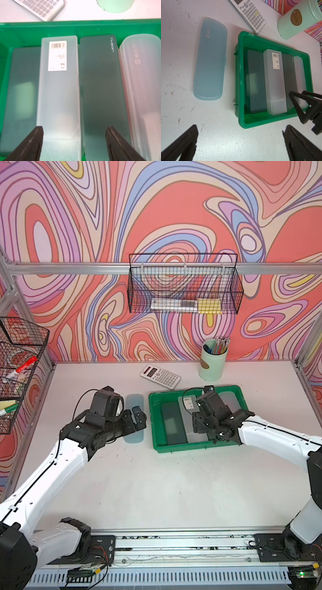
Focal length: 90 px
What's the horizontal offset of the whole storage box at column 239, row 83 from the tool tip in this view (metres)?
Left 0.002 m
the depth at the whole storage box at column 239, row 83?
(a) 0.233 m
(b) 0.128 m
(a)
